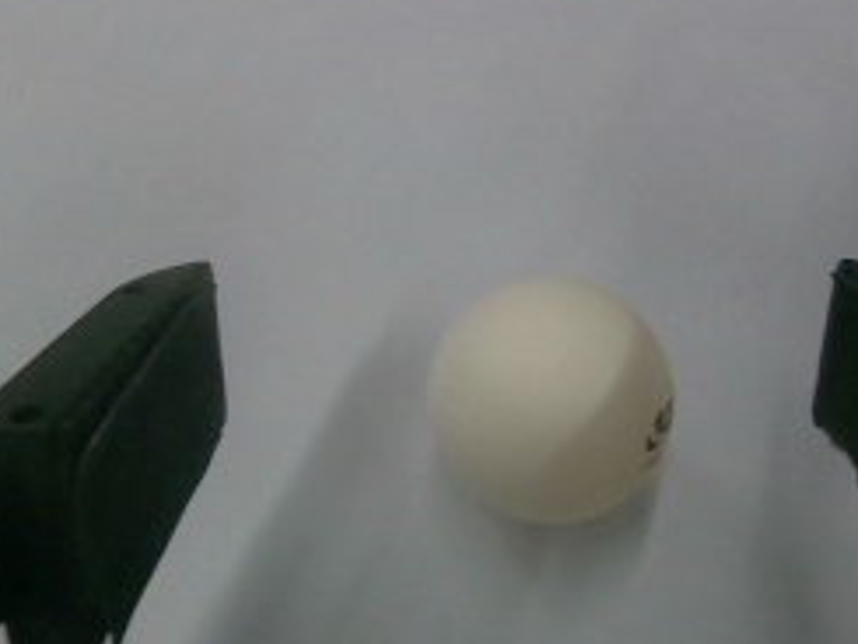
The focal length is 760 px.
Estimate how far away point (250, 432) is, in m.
0.140
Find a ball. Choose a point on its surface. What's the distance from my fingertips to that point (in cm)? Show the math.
Where the fingertips would meet: pixel (506, 306), depth ≈ 11.4 cm
Ball: pixel (551, 400), depth ≈ 11.0 cm
Forward = object depth − fingertip depth = 11.0 − 11.4 = -0.4 cm
Right of the fingertips ≈ 0.6 cm
Down from the fingertips ≈ 1.3 cm
Distance = √(forward² + right² + down²) = √((-0.4)² + 0.6² + 1.3²) = 1.5 cm
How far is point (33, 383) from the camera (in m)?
0.069
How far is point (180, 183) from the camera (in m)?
0.175
